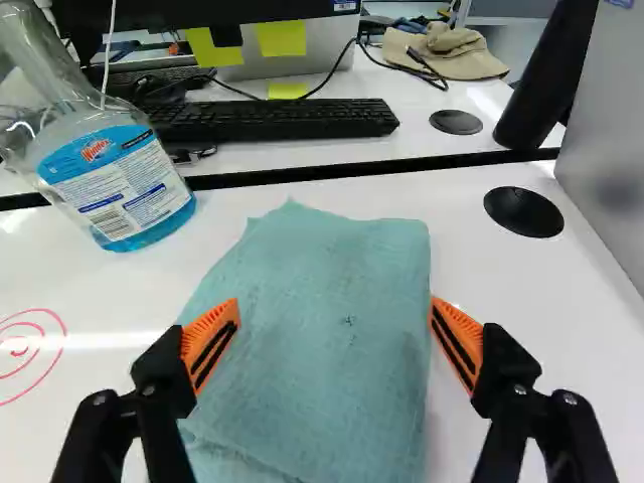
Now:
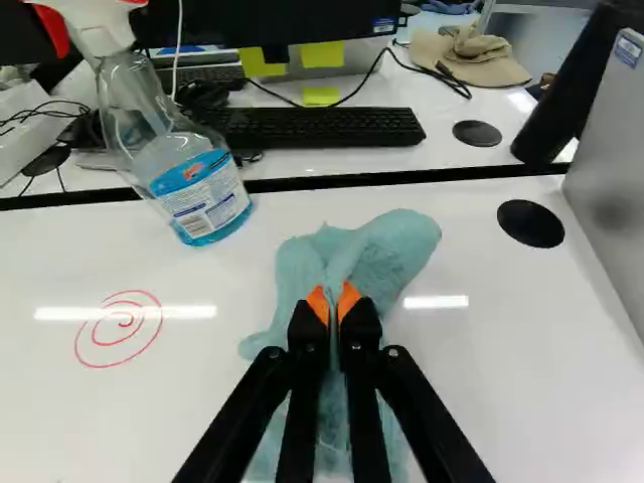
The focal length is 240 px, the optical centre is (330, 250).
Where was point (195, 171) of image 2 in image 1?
[100, 151]
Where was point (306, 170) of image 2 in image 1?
[266, 164]
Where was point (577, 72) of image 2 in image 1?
[560, 39]
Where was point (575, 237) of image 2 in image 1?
[576, 225]
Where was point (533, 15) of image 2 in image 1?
[505, 28]
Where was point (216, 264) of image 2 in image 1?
[143, 272]
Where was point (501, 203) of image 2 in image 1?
[488, 191]
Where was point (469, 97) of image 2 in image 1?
[445, 89]
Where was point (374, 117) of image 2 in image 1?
[343, 107]
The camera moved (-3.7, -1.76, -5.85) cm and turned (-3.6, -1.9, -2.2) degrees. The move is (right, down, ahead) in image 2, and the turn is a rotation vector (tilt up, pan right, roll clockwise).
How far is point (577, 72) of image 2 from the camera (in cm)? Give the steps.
Same point in image 1: (560, 39)
Lens distortion: too large to triangulate
Estimated depth ~ 29.4 cm
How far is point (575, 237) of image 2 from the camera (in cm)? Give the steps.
Same point in image 1: (576, 225)
Lens distortion: small
Corrected for the turn = (576, 225) rotated by (3.6, 1.9, 2.2) degrees = (596, 219)
Parallax in x = 596 - 575 = 21 px
Pixels from centre = 596 - 330 = 266 px
Depth = (focal length * move right - pixels from centre * move ahead) / parallax = (240 * (-3.7) - 266 * (-5.85)) / 21 = (-888 - (-1556.1)) / 21 = 668.1 / 21 = 31.8 cm
